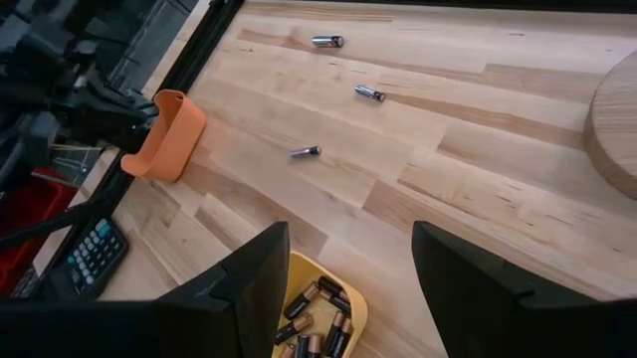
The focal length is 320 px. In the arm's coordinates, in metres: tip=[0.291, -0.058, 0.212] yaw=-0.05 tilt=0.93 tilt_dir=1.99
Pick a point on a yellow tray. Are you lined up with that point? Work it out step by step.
Yellow tray: pixel (306, 269)
Going straight down, the gripper lands at: (468, 293)
Offset right in the image ≈ -0.148 m
Offset up in the image ≈ 0.028 m
Image right, in the arm's axes = (cos(yaw), sin(yaw)) = (cos(-0.05), sin(-0.05)) = (0.999, -0.050)
Image up, in the arm's axes = (-sin(yaw), cos(yaw)) = (0.050, 0.999)
Move = offset right * image right + offset up * image up = -0.148 * (0.999, -0.050) + 0.028 * (0.050, 0.999) = (-0.146, 0.035) m
Goal = tip + move = (0.291, -0.058) + (-0.146, 0.035) = (0.145, -0.023) m
Distance to move = sqrt((-0.146)^2 + 0.035^2) = 0.150 m
Lined up (within 0.02 m)? 0.150 >= 0.02, so no
